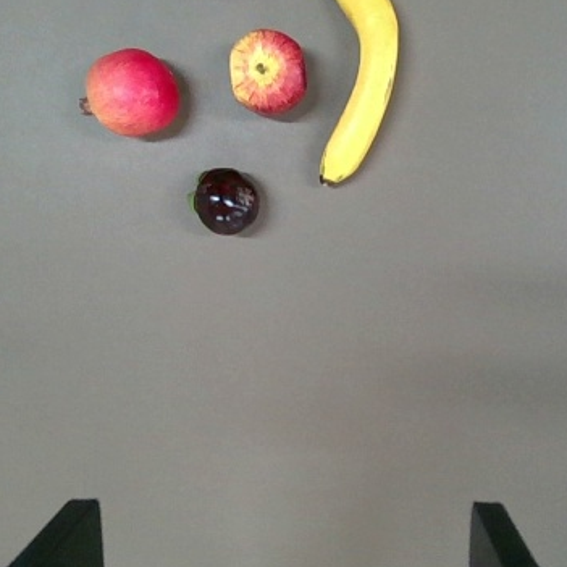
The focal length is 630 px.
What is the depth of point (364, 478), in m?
0.65
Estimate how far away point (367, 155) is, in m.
0.60
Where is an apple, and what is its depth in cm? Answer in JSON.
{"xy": [267, 60], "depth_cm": 52.5}
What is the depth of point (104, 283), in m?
0.63
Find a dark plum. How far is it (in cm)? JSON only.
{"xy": [225, 201], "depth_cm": 55.9}
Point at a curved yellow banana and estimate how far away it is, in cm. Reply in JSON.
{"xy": [369, 8], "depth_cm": 53.7}
